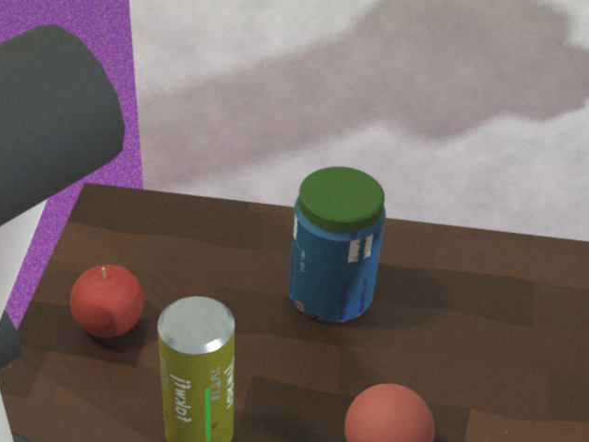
Input: Find the depth of the jar at column 336, row 243.
Output: That's 73.4 cm.
Input: Looking at this photo, is the spot at pixel column 41, row 97 or the ball at column 389, row 423 farther from where the picture was taken?
Output: The ball at column 389, row 423 is deeper.
Input: Is the separation between the can at column 197, row 375 and the camera under 100 cm? True or false?
Output: true
Input: Out of the spot at pixel column 356, row 380 and the spot at pixel column 235, row 20, which is closer in?
Output: The spot at pixel column 356, row 380 is in front.
Input: Tell me the distance between the camera and the spot at pixel column 332, row 28.
Output: Approximately 105.7 cm.
Input: Next: the spot at pixel column 254, row 99 or the spot at pixel column 496, row 292, which is closer to the camera?
Output: The closer one is the spot at pixel column 496, row 292.
